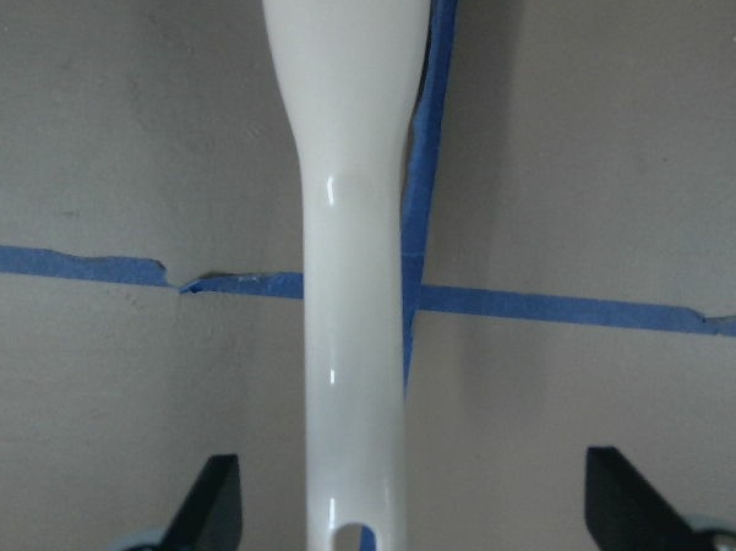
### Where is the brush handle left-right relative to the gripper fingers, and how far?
left 1.6 centimetres

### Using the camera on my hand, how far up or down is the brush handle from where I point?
up 11.2 centimetres

